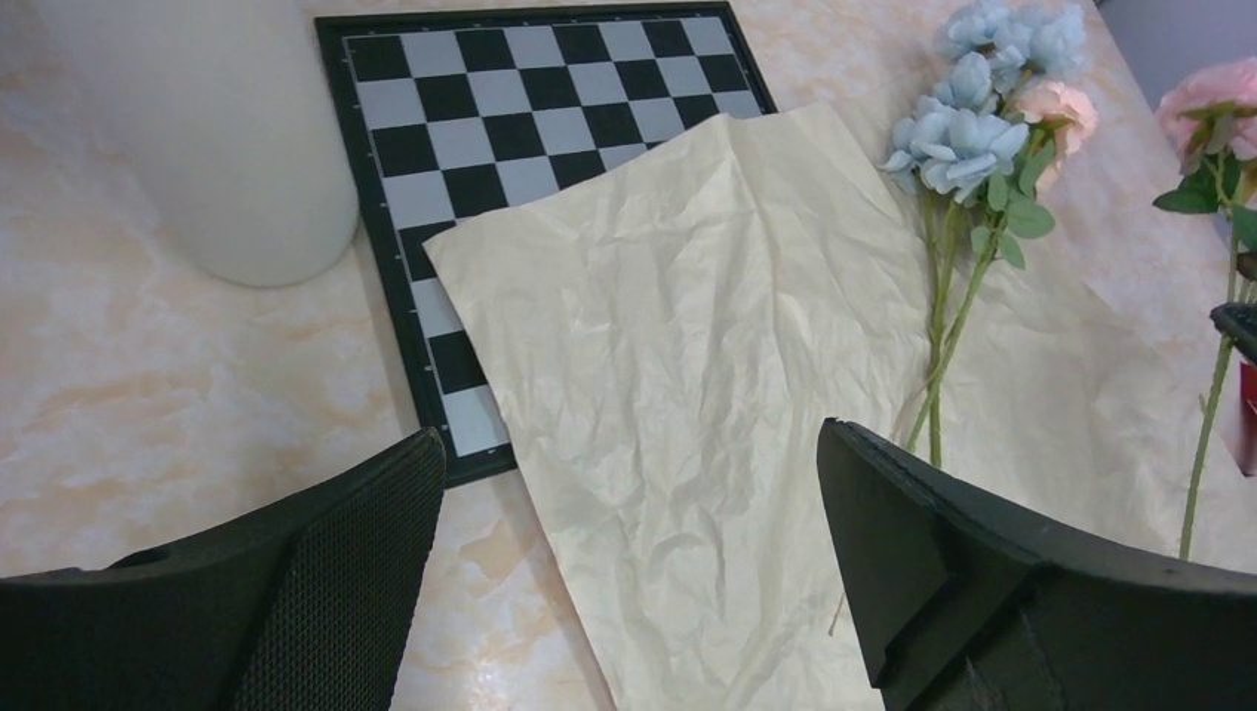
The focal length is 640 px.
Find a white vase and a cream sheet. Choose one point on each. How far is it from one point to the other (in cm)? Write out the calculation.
White vase: pixel (197, 67), depth ≈ 22.3 cm
Cream sheet: pixel (691, 296), depth ≈ 40.7 cm
Offset in the image plane ≈ 19.9 cm
Depth offset = 40.7 − 22.3 = 18.4 cm
Distance = √(offset in the image plane² + depth offset²) = √(19.9² + 18.4²) = 27.1 cm
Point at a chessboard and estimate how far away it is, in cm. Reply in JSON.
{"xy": [500, 102], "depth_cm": 43.2}
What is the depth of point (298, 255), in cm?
35.0
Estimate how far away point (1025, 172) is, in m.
0.504
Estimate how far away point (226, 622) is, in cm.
6.9
